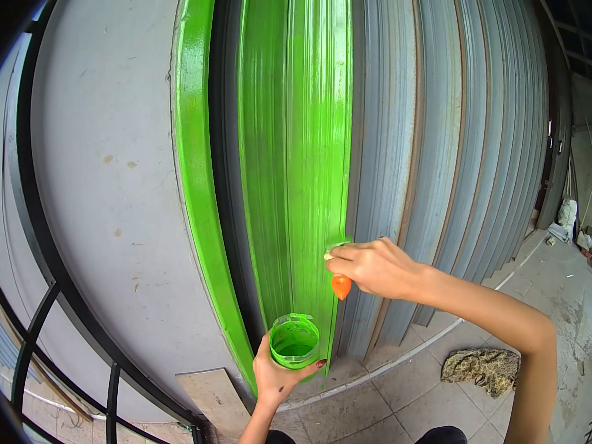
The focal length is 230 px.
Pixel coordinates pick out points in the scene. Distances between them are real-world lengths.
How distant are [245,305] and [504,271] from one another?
60.36 inches

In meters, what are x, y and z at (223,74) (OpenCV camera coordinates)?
(-0.106, -0.208, 0.262)

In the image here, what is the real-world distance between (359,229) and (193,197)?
37.0 centimetres

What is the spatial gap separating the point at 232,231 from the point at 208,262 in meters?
0.082

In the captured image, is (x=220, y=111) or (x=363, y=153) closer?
(x=220, y=111)

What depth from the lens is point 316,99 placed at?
33.0 cm

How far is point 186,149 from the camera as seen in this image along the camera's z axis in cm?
23.3

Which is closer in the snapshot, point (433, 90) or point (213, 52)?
point (213, 52)

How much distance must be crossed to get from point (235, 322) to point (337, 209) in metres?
0.267

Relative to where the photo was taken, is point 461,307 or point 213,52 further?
point 213,52

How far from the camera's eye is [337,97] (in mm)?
314

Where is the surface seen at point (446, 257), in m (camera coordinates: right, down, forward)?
(0.500, 0.116, 0.636)

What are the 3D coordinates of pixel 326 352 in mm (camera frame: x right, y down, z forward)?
(80, 367, 564)

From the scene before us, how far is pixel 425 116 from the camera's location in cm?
42.1

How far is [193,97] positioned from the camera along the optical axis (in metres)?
0.211

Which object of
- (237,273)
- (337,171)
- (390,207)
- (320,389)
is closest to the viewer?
(337,171)

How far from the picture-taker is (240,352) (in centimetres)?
39.1

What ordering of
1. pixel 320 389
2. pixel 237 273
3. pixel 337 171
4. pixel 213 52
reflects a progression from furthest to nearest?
pixel 320 389 → pixel 237 273 → pixel 337 171 → pixel 213 52

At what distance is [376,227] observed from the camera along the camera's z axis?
19.05 inches

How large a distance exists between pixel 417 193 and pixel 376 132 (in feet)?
0.674

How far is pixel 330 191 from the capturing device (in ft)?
1.260

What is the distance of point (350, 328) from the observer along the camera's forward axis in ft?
2.099

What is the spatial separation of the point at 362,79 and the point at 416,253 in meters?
0.465
